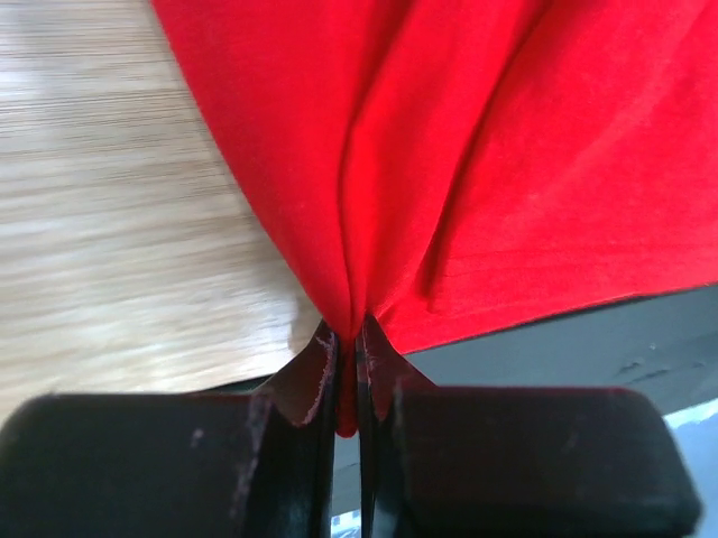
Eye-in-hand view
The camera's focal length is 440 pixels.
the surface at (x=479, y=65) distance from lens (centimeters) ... 11
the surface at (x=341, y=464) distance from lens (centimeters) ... 20
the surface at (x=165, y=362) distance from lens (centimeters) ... 14
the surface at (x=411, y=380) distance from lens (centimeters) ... 9
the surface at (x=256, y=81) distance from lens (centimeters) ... 10
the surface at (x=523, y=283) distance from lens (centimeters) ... 16
